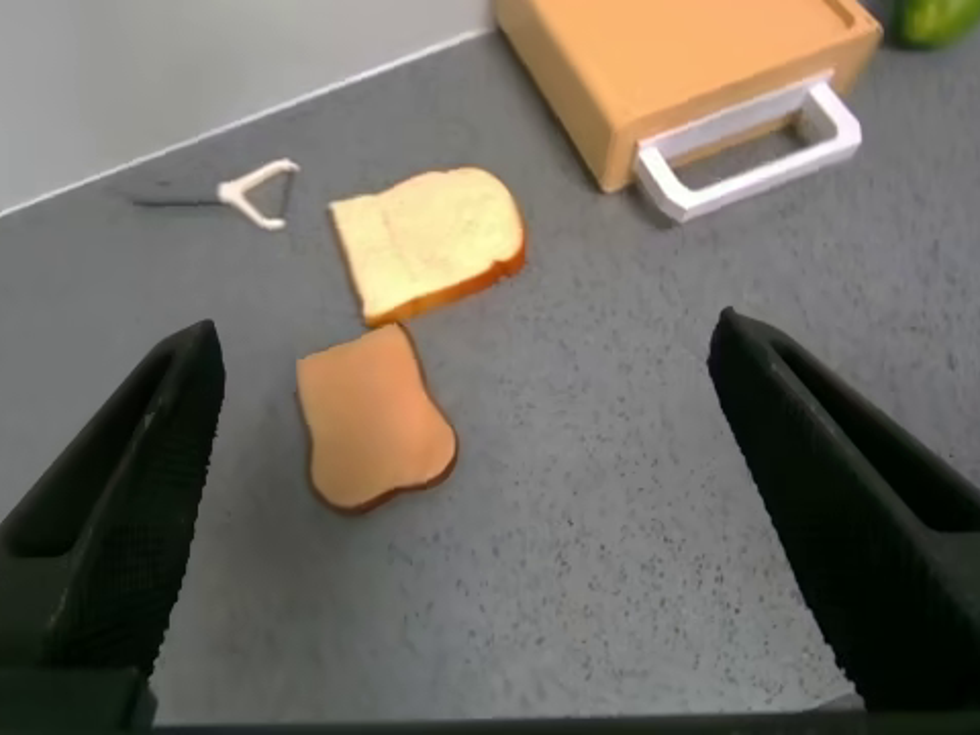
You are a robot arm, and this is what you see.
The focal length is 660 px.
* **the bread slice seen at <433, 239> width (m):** 0.13
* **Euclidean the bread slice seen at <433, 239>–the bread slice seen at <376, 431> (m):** 0.15
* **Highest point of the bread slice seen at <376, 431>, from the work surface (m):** 0.02
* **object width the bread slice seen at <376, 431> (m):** 0.08
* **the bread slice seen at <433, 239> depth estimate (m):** 0.48
